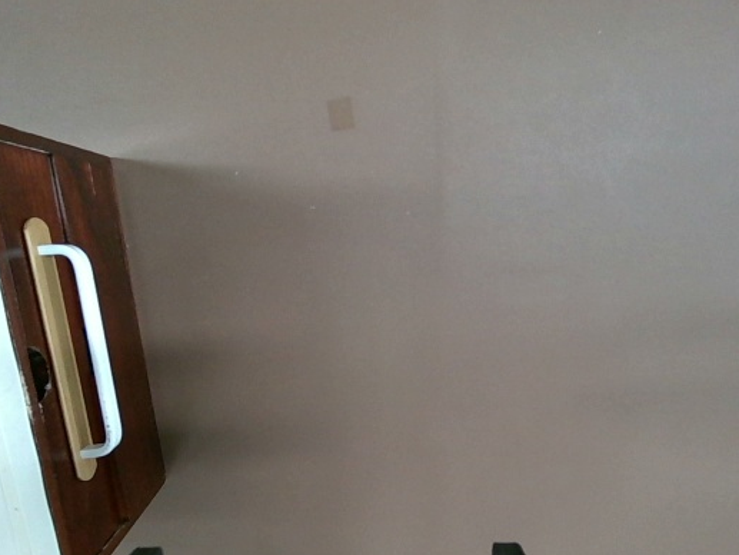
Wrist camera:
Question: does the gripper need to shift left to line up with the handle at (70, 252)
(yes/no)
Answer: yes

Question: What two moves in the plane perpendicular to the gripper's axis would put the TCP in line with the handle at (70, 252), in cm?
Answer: left by 20.9, up by 8.2

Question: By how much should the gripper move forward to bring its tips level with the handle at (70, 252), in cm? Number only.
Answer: 27.2

